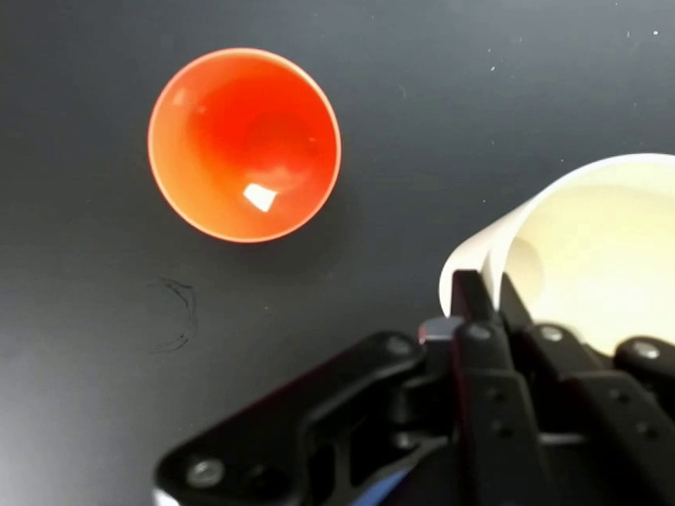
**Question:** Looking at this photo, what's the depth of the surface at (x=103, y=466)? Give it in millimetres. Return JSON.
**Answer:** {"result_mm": 465}

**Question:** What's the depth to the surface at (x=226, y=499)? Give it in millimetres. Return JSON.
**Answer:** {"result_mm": 83}

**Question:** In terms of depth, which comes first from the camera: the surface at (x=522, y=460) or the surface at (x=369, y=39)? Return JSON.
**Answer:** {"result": "surface at (x=522, y=460)"}

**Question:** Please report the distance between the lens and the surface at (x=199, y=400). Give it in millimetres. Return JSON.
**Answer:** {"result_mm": 455}

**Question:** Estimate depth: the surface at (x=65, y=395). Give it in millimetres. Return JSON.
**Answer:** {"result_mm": 455}

